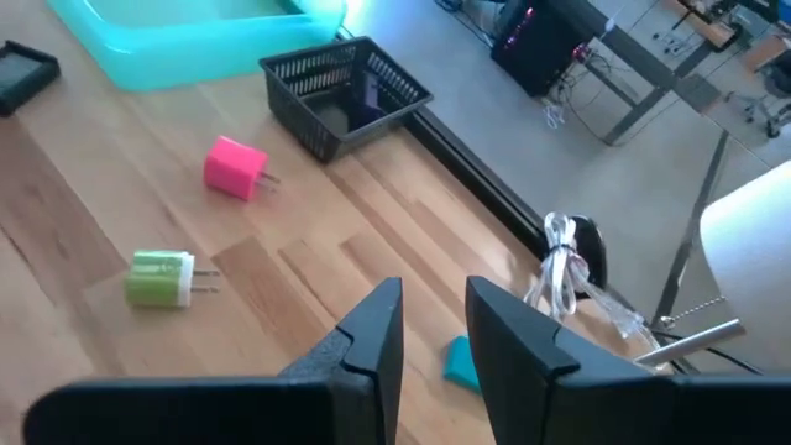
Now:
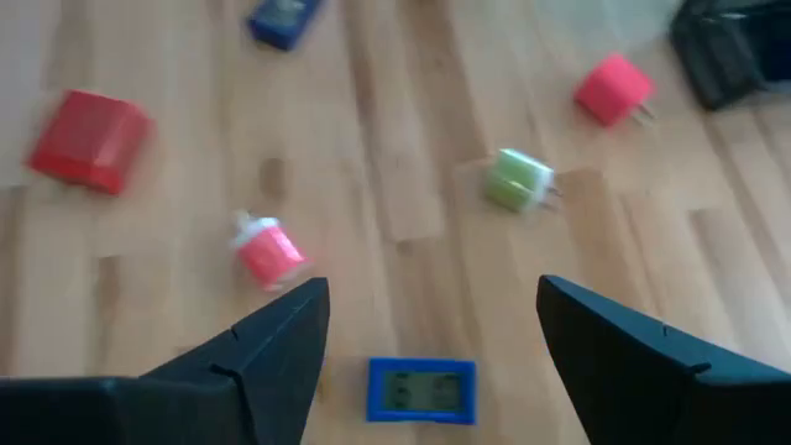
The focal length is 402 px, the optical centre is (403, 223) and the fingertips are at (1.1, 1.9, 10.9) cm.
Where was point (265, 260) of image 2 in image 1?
out of view
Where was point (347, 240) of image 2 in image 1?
out of view
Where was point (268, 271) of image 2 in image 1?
out of view
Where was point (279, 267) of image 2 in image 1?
out of view
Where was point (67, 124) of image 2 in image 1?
out of view
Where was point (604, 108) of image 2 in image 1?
[234, 185]
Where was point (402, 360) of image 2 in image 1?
out of view
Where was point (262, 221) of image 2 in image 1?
out of view
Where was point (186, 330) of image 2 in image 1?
out of view
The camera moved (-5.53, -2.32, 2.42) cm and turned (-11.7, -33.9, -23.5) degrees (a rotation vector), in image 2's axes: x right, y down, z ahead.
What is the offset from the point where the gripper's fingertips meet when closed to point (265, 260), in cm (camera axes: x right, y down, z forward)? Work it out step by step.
Same point in image 1: out of view, so can't triangulate
Depth ≈ 22.7 cm
Right of the camera = (x - centre x) * depth / focal length = (265 - 403) * 22.7 / 402 = -7.8 cm
Down from the camera = (y - centre y) * depth / focal length = (260 - 223) * 22.7 / 402 = 2.1 cm
From the fingertips = (right, down, depth) - fingertips = (-7.8, 2.1, 22.7) - (1.1, 1.9, 10.9) = (-8.9, 0.2, 11.8) cm
Would the fingertips close on that exact spot? no
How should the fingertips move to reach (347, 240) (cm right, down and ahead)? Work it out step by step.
Same point in image 1: out of view, so can't triangulate
Depth ≈ 26.3 cm
Right of the camera = (x - centre x) * depth / focal length = (347 - 403) * 26.3 / 402 = -3.7 cm
Down from the camera = (y - centre y) * depth / focal length = (240 - 223) * 26.3 / 402 = 1.1 cm
From the fingertips = (right, down, depth) - fingertips = (-3.7, 1.1, 26.3) - (1.1, 1.9, 10.9) = (-4.8, -0.8, 15.4) cm
Would the fingertips close on that exact spot? no
